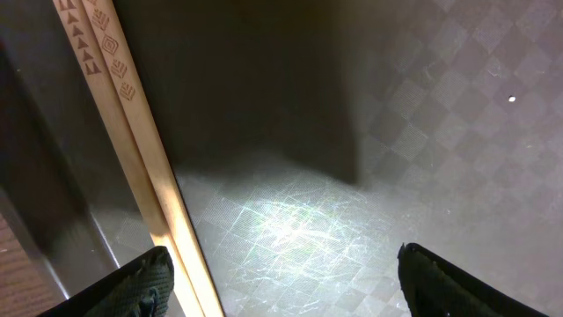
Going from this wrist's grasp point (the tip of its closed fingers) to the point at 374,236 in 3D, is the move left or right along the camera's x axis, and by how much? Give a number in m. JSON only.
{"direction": "right", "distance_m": 0.041}

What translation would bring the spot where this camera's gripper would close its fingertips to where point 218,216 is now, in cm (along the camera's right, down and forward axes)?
(-2.5, -1.1, 1.9)

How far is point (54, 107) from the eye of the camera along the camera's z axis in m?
0.09

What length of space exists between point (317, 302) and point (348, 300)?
0.02 metres

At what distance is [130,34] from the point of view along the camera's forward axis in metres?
0.09

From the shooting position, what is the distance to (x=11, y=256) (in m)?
0.11

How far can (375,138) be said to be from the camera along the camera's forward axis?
11.2 centimetres

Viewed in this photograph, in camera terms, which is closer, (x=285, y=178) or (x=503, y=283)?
(x=285, y=178)

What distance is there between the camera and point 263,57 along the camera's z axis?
0.10 meters

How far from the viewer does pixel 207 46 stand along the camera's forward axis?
9.4cm

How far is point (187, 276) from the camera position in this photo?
0.12 m

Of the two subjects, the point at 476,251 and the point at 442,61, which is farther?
the point at 476,251

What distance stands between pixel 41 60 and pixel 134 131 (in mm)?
34

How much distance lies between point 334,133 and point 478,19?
2.59 inches

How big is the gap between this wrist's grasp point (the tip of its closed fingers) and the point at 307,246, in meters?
0.03

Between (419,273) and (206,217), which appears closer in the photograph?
(419,273)

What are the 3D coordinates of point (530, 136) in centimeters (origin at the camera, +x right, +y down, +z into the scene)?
(10.5, -1.0, 12.0)

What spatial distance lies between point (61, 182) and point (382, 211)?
0.410 ft

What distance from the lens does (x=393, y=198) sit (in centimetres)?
12.1

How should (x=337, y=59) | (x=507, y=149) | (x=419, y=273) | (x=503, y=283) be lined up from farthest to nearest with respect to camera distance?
(x=503, y=283) > (x=507, y=149) > (x=337, y=59) > (x=419, y=273)

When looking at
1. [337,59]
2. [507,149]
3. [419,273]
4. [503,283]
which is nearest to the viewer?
[419,273]

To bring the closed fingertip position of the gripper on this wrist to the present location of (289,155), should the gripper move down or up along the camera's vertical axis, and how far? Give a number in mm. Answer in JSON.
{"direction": "up", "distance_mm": 35}

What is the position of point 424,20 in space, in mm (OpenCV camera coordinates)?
(50, -49, 100)

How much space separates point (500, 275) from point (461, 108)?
94mm

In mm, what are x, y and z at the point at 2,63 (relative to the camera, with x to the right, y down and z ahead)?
(-88, -30, 88)

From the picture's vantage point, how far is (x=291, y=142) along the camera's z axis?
0.354ft

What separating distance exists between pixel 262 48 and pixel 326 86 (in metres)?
0.03
